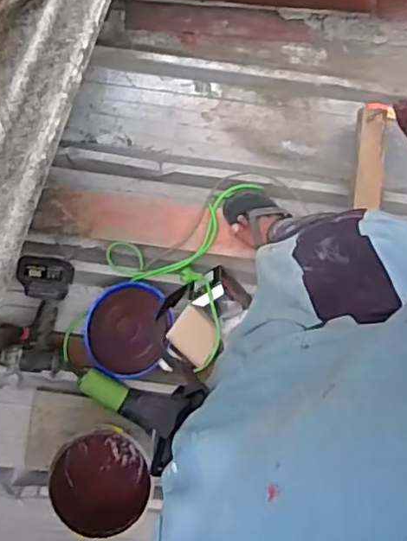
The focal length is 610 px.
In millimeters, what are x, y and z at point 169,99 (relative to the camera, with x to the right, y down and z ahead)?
(-84, -416, 1448)

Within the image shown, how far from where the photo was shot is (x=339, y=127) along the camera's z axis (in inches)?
57.38

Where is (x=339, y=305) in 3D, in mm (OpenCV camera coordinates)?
(91, 23, 423)

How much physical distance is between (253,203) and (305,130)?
26.2 cm

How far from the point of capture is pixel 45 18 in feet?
3.305

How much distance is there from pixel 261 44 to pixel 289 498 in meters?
1.376

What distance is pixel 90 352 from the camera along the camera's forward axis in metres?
1.374

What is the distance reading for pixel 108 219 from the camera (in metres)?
1.364

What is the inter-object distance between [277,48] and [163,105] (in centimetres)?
30.6

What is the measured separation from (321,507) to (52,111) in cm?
81.6

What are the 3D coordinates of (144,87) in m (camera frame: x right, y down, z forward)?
(-0.144, -0.445, 1.443)

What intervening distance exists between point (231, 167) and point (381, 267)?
1.030 metres

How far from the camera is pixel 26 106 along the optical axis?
3.052ft

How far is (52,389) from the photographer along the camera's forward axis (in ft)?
4.704

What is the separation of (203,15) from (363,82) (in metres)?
0.407

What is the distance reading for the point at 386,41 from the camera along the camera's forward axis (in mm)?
1455

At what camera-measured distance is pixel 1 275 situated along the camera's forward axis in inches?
31.25

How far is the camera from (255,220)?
4.407ft
